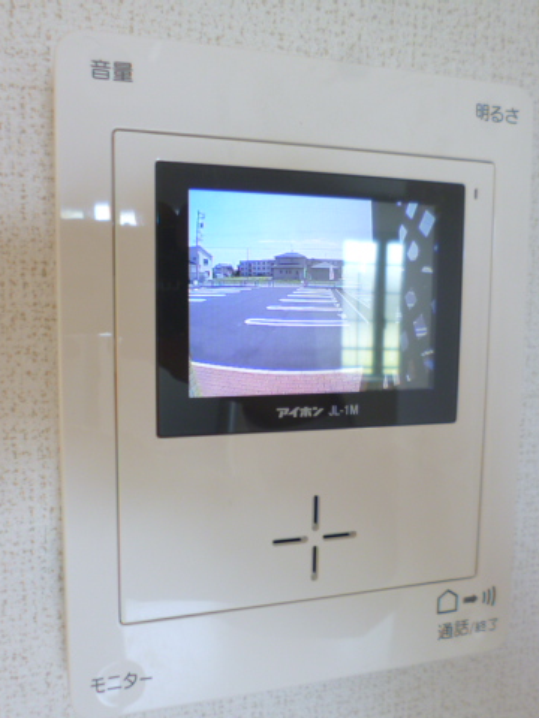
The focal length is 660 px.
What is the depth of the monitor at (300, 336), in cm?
18.6
